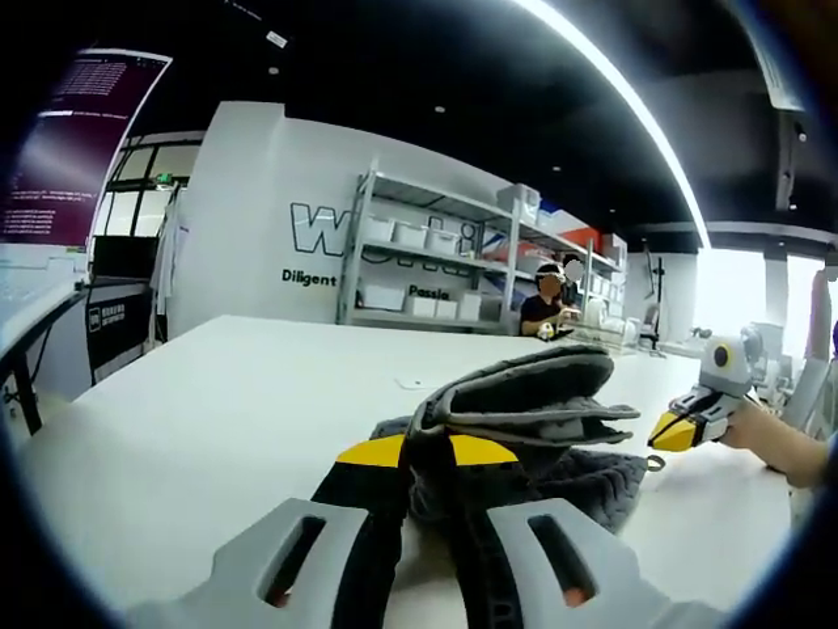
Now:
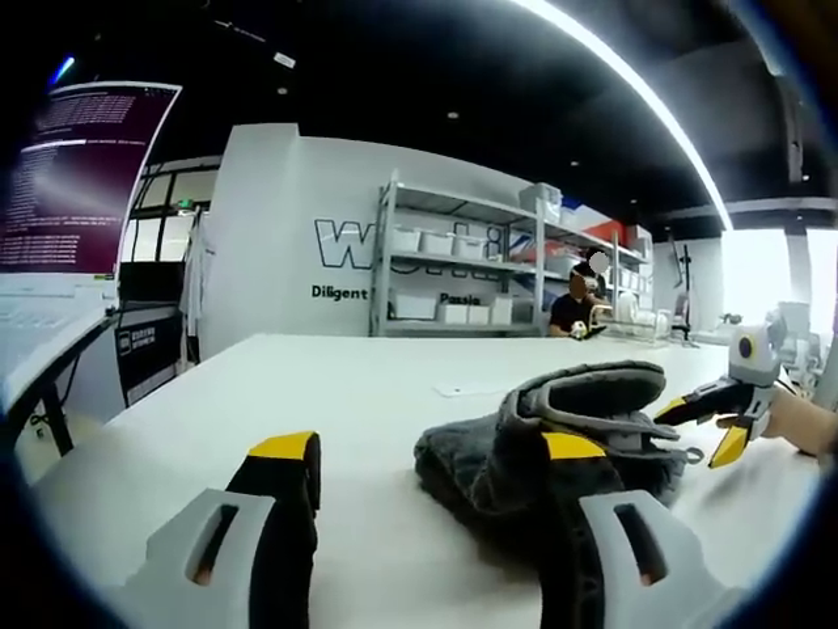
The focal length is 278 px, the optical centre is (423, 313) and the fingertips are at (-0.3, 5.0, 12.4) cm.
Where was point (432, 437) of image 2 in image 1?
[384, 430]
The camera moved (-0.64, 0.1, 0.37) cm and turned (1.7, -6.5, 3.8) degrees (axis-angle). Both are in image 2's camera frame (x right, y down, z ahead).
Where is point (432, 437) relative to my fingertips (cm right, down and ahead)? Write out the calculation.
In image 1: (384, 430)
Lens distortion: small
Corrected for the turn = (384, 430) rotated by (-1.7, 6.5, -3.8) degrees = (424, 440)
Shift in x = 424 - 432 = -8 px, too small to triangulate
Depth ≈ 20.1 cm
Right of the camera ≈ 0.7 cm
Down from the camera ≈ 9.6 cm
From the fingertips = (right, down, depth) - fingertips = (0.7, 9.6, 20.1) - (-0.3, 5.0, 12.4) = (1.0, 4.6, 7.7) cm
Would closing now pinch that exact spot? no
